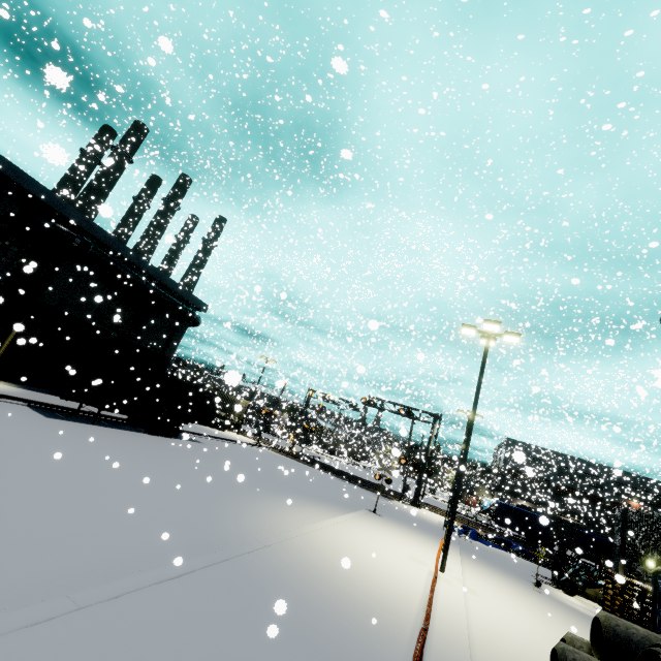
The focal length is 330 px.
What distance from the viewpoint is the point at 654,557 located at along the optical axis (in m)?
15.9

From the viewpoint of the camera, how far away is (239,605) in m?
5.65

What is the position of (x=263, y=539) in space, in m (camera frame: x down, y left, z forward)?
(5.70, 1.82, 9.01)

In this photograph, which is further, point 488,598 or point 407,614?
point 488,598

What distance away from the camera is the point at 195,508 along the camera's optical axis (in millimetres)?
10445

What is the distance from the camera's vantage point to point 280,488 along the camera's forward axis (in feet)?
60.6

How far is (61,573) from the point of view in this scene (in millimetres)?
5316

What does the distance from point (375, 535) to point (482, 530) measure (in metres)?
21.4

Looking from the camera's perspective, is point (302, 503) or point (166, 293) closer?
point (302, 503)

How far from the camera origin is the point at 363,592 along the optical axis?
26.2 feet

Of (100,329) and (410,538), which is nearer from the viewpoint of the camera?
(410,538)

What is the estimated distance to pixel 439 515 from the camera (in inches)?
1196

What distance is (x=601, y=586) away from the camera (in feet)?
54.5

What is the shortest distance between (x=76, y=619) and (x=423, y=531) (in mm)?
19356

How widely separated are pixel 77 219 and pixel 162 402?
12.4 metres

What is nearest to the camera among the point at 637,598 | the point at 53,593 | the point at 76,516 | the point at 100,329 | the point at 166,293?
the point at 53,593

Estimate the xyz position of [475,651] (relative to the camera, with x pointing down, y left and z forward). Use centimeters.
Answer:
(721, -326, 743)

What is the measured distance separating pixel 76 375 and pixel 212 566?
1408 centimetres

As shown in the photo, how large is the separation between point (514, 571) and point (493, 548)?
5914 millimetres

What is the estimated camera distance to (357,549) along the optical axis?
36.9ft

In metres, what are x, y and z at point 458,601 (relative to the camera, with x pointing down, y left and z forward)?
(7.97, -3.75, 9.71)

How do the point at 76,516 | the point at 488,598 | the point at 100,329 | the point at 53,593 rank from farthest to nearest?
the point at 100,329 > the point at 488,598 > the point at 76,516 > the point at 53,593

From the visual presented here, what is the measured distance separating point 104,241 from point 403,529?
2541cm
